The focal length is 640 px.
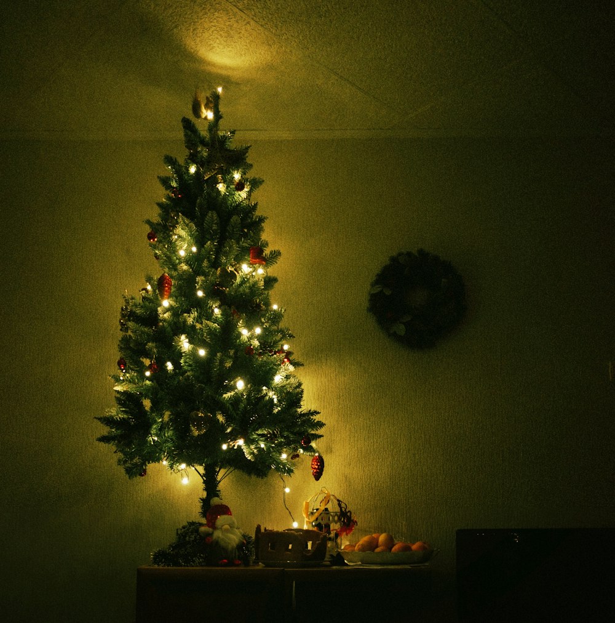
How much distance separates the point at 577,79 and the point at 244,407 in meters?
2.23

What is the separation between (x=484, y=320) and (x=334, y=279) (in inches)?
33.0

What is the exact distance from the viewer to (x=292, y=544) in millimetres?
2666

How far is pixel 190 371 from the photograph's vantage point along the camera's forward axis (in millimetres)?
2635

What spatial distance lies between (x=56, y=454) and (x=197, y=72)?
2.04 m

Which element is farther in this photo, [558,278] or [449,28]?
[558,278]

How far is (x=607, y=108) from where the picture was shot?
3.38 metres

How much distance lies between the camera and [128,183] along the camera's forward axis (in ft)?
11.9

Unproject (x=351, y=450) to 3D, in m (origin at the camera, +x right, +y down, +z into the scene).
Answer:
(0.23, 0.72, 3.33)

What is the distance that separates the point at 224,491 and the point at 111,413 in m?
0.74

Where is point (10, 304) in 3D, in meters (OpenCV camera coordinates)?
(-1.61, -0.04, 3.49)

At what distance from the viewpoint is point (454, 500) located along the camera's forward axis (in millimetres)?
3275

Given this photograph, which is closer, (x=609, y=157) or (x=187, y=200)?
(x=187, y=200)

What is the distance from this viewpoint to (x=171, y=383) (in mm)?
2654

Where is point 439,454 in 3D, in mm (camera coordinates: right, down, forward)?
(681, 738, 3324)

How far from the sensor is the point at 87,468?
10.9 ft

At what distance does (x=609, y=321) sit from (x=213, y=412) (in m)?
2.17

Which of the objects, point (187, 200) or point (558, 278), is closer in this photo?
point (187, 200)

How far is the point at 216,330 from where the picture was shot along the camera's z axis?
8.63ft

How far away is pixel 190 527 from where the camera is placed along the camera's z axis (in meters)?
2.71

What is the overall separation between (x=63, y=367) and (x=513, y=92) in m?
2.72
